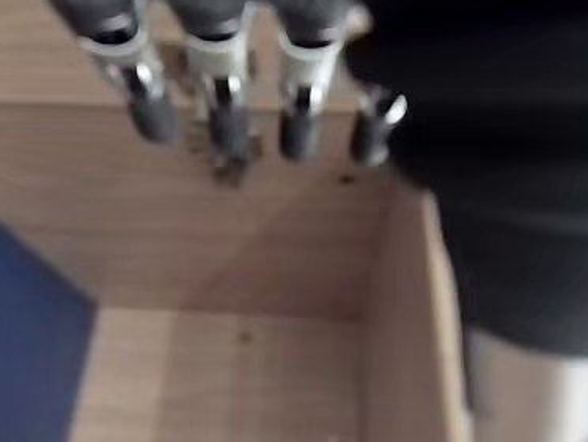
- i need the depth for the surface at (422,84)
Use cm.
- About 4.9 cm from the camera.
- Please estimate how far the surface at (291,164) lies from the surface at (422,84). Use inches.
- Roughly 9.7 in in a straight line.
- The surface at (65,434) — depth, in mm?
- 473 mm, roughly.
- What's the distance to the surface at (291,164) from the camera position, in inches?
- Depth: 11.5 in.
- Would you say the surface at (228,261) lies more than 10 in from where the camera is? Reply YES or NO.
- YES.
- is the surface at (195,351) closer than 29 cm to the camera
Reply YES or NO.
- NO.
